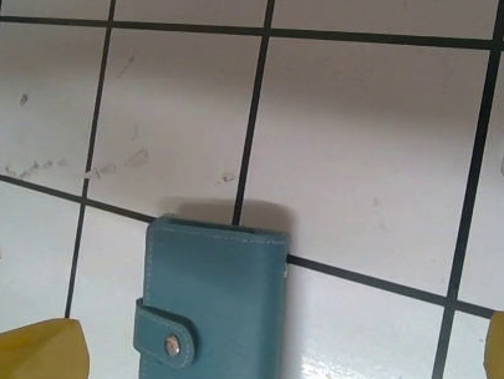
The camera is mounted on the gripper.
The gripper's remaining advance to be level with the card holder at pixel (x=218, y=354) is 84 mm.
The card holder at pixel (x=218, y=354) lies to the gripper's left.
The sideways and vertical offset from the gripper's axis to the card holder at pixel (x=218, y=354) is 26 mm left and 96 mm down.
